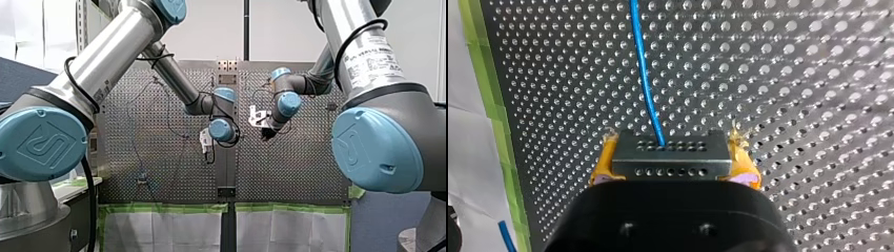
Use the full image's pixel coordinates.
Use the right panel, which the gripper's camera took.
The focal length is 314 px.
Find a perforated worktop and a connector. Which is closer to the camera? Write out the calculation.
Perforated worktop: pixel (789, 79), depth ~ 29.4 cm
Connector: pixel (669, 167), depth ~ 11.4 cm
Compare the depths: 11.4 < 29.4
Answer: connector
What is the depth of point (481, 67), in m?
0.476
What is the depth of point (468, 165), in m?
0.593
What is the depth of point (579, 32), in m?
0.375
